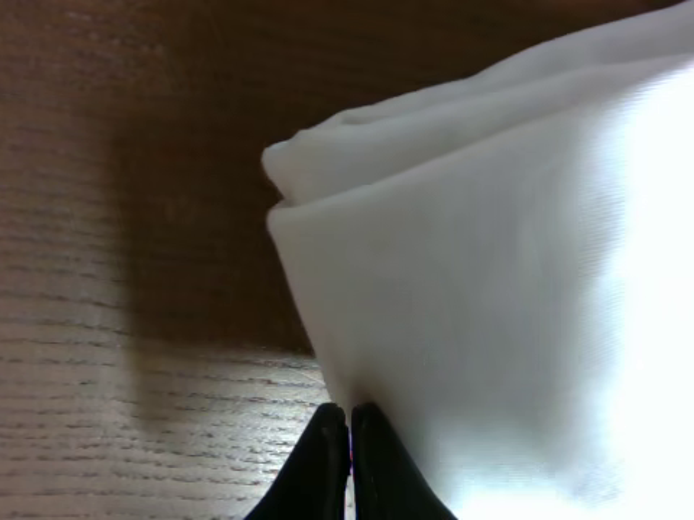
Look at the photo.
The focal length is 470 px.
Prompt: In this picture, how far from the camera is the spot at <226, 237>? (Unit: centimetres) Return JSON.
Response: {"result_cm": 10.3}

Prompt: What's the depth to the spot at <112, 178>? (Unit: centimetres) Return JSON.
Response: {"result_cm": 9.7}

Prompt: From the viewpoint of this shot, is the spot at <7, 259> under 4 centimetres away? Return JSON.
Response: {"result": false}

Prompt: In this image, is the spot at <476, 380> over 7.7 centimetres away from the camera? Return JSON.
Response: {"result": true}

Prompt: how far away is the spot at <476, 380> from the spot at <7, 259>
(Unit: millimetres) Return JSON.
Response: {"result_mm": 107}

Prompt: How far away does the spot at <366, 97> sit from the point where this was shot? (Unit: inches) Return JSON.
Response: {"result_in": 4.0}

